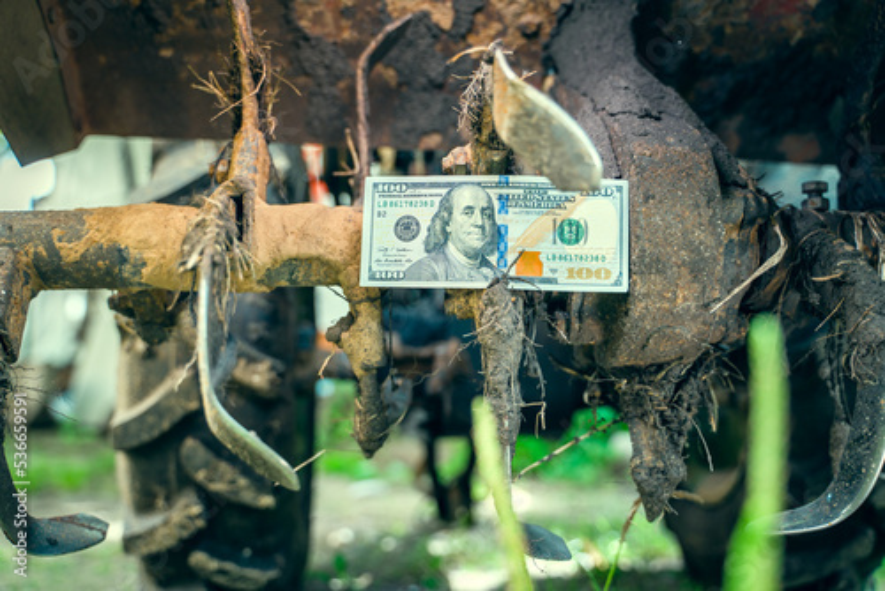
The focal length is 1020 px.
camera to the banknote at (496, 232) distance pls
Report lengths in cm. about 62.7 cm
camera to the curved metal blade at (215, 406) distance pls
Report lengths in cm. about 54.0 cm
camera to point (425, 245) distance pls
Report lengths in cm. about 62.9 cm
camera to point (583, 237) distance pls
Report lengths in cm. about 62.3 cm
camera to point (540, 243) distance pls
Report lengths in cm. about 62.5 cm
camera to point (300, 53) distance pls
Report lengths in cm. about 82.7 cm
